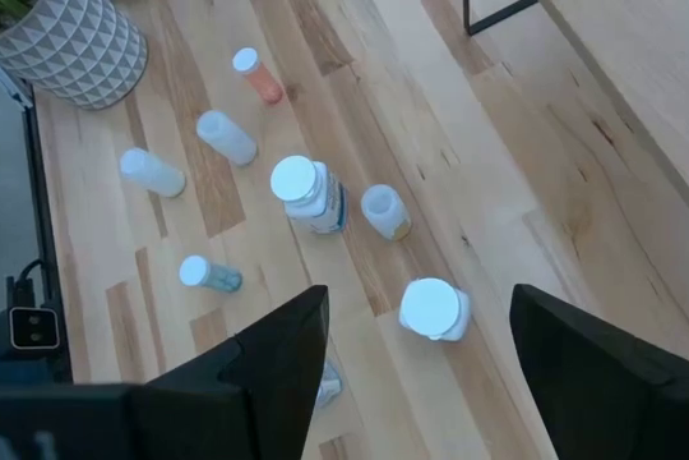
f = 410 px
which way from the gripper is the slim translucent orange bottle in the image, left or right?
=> Left.
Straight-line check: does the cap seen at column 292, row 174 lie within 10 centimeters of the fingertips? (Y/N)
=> N.
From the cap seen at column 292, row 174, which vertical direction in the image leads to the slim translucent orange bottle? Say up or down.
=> Up.
